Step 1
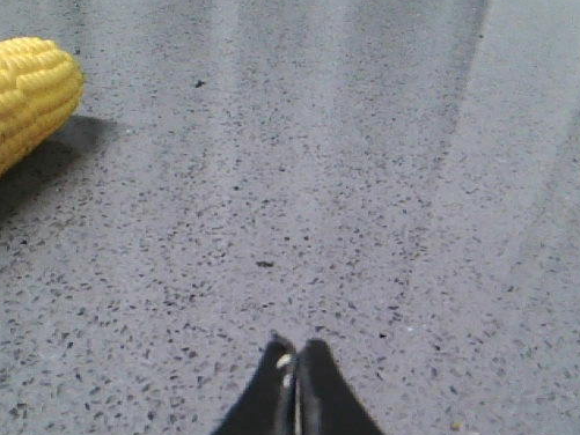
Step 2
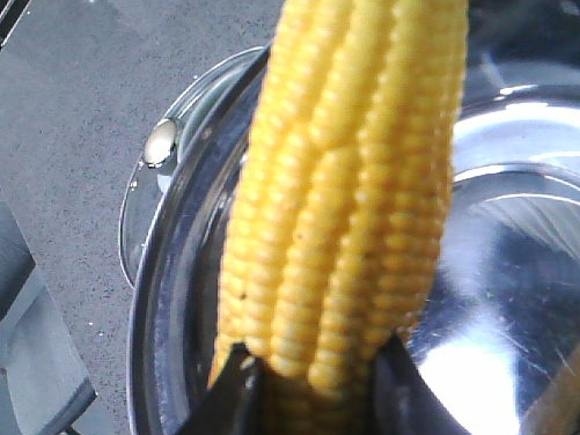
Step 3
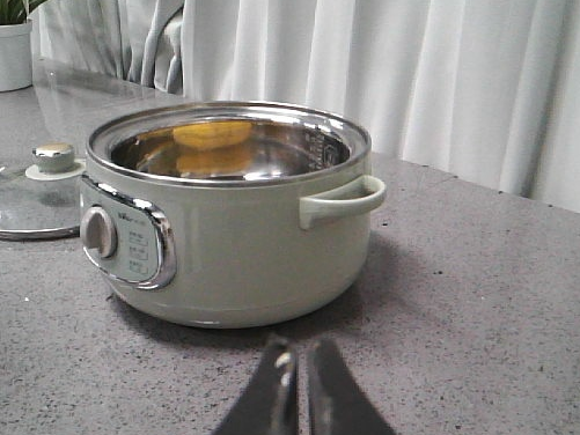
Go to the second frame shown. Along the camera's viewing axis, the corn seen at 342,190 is 0.095 meters out.
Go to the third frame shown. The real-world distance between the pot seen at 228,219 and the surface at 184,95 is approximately 0.831 meters.
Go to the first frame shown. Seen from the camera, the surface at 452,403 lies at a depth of 0.163 meters.
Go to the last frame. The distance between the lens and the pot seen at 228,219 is 0.392 meters.
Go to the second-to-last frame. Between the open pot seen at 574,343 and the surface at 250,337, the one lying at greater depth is the open pot seen at 574,343.
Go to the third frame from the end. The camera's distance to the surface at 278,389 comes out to 0.093 meters.
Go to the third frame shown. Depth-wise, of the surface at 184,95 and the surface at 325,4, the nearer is the surface at 325,4.
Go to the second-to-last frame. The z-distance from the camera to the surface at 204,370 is 0.214 meters.
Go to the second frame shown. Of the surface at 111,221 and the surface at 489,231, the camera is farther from the surface at 111,221.
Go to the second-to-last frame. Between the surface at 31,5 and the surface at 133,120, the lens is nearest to the surface at 133,120.
